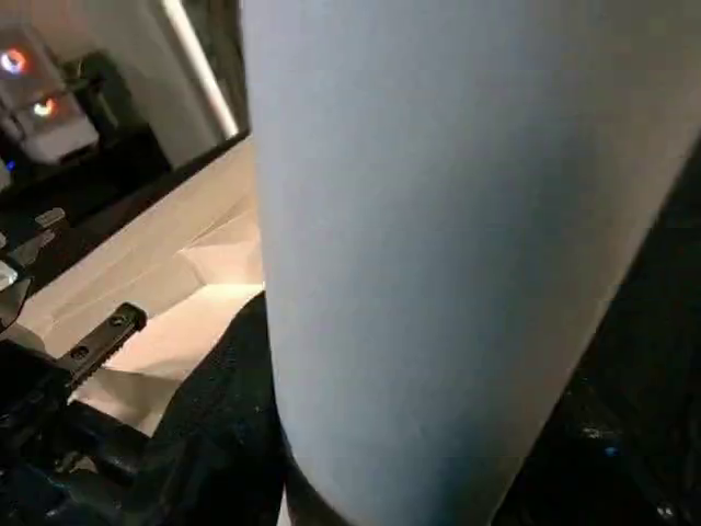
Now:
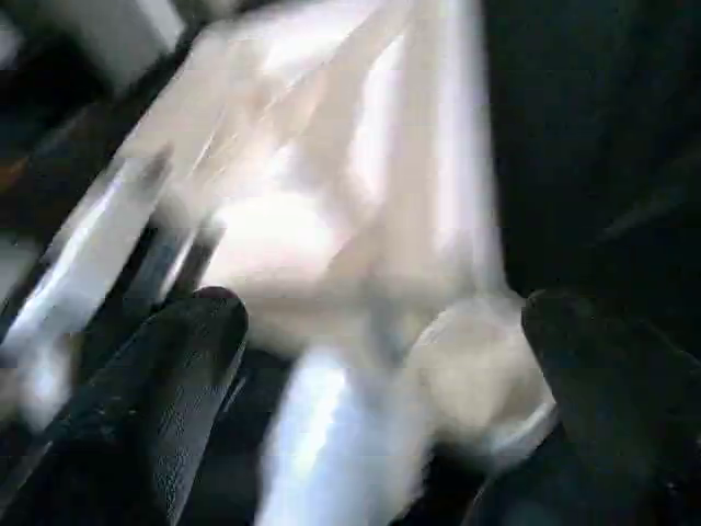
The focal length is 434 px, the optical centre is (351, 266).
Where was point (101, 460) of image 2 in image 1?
on the gripper
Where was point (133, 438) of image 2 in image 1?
on the gripper
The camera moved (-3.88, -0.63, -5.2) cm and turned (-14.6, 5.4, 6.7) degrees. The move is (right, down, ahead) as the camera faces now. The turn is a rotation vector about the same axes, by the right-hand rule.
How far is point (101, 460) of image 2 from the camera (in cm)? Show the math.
In image 1: it moves with the camera, so can't triangulate
Estimated depth ≈ 5.9 cm
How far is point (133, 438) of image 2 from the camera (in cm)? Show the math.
In image 1: it moves with the camera, so can't triangulate
Estimated depth ≈ 6.2 cm
